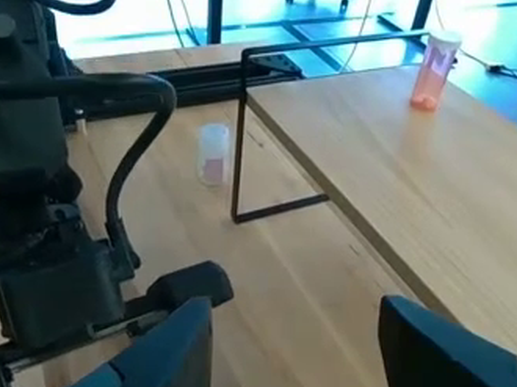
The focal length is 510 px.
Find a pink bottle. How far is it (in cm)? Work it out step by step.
Pixel: (442, 39)
Edge pixels: (418, 108), (447, 32)
Apparent span = sqrt((447 - 418)^2 + (108 - 32)^2) = 81 px
Physical span: about 6.2 cm
Depth = focal length * physical span / apparent span = 510 * 6.2 / 81 = 39.0 cm
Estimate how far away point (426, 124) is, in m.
0.407
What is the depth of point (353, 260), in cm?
49.3
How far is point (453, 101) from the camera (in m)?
0.442
